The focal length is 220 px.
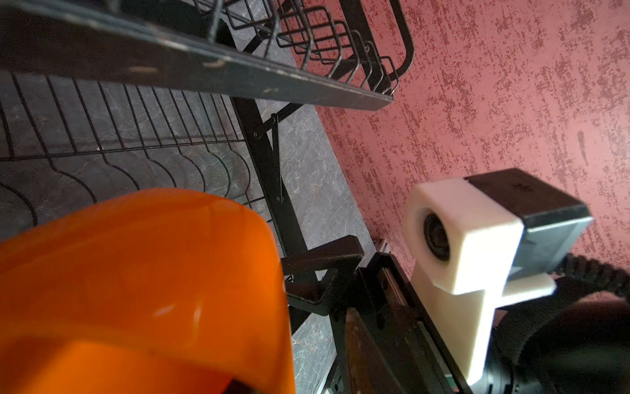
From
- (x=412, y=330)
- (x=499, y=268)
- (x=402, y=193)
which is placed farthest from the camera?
(x=402, y=193)

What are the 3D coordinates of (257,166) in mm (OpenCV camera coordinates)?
(-86, -42, 347)

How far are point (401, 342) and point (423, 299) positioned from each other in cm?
2.7

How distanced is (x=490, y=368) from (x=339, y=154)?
1.902ft

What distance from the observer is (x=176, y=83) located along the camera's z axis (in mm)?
64

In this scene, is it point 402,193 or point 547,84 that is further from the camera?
point 402,193

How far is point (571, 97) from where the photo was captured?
396 millimetres

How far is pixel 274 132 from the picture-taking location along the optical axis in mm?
302

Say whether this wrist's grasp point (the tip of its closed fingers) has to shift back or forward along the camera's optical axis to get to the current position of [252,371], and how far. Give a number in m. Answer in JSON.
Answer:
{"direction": "back", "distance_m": 0.034}

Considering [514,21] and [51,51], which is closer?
[51,51]

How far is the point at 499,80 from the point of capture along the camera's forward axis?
0.43m

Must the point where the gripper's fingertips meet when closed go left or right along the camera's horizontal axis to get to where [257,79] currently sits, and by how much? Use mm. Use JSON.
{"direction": "left", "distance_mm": 19}

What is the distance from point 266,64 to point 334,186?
1.609ft

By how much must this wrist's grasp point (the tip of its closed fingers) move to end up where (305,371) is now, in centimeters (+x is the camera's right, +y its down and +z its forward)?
(-1.1, 21.5, 26.4)

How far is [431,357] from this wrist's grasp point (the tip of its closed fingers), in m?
0.06

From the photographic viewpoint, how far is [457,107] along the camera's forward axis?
1.583ft

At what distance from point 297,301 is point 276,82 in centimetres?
13.9

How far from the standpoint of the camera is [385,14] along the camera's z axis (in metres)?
0.49

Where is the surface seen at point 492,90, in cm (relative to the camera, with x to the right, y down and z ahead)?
(36.1, -19.7, 44.4)

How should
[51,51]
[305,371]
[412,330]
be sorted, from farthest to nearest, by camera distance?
1. [305,371]
2. [412,330]
3. [51,51]

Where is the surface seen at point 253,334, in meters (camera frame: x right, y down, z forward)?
(-0.017, 0.038, 0.065)

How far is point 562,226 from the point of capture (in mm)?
67

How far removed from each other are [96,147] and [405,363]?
1.049 feet

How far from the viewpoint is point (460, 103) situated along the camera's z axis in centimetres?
47.8

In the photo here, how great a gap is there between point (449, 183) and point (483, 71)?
0.51 metres

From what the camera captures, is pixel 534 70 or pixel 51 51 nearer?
pixel 51 51

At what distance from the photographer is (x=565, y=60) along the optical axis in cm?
38.3
